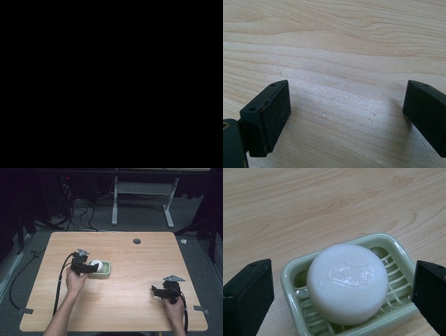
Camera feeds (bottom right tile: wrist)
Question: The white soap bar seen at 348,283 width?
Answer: It measures about 6.2 cm.

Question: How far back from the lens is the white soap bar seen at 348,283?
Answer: It's roughly 14.4 cm from the lens.

